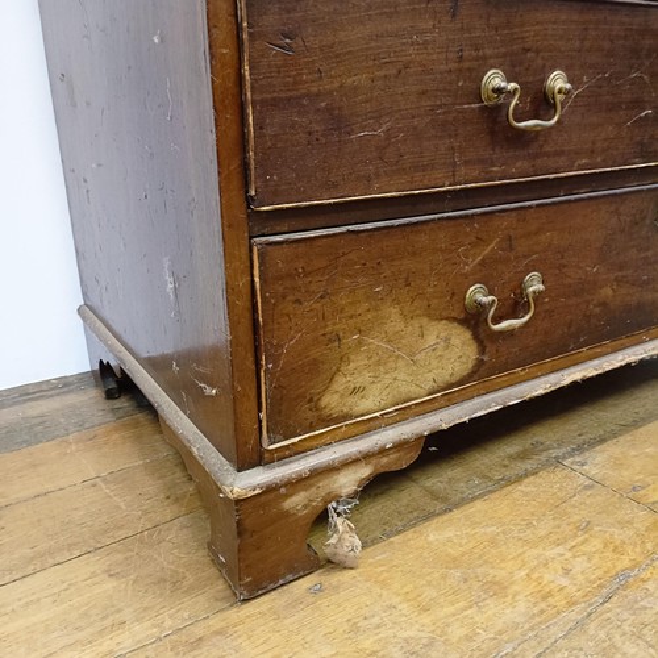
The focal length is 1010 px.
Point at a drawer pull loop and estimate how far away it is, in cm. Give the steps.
Pixel: (503, 87)
Endpoints: (480, 91), (561, 101)
Span in the image = √((561 − 480)² + (101 − 91)²) = 82 px
True span ≈ 9.0 cm
Depth = focal length × true span ÷ span in the image = 1010 × 9.0 ÷ 82 = 110.9 cm
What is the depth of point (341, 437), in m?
1.170
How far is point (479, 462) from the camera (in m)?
1.416
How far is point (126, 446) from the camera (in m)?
1.476
